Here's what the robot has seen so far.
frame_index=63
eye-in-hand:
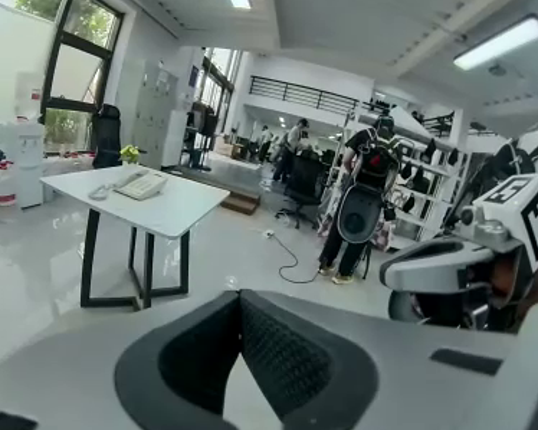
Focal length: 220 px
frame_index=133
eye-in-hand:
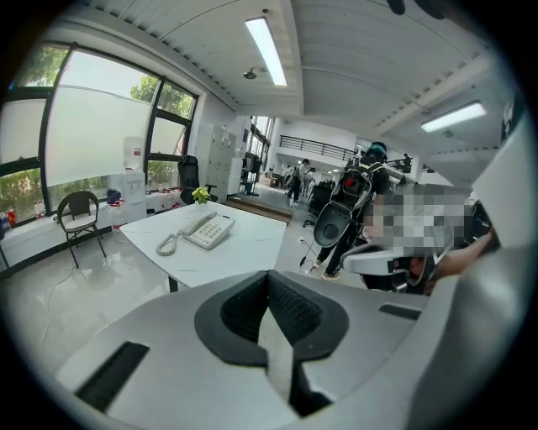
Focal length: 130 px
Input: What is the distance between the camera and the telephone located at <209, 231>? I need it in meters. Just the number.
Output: 0.52
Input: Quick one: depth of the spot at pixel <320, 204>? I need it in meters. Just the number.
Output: 2.98
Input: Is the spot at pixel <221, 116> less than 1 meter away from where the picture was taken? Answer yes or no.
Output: No
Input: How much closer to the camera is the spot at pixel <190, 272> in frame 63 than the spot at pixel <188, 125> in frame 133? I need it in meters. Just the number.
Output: 0.55
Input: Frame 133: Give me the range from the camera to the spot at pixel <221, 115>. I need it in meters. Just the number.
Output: 2.66
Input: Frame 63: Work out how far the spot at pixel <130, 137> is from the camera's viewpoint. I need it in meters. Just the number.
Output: 2.45
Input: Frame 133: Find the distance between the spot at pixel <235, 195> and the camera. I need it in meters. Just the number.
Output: 3.74
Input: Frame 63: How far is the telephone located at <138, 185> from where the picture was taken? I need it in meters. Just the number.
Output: 0.82
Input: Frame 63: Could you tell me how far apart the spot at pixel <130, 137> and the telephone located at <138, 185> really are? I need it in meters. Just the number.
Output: 2.29
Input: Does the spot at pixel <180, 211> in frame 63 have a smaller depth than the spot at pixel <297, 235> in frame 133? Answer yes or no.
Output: Yes
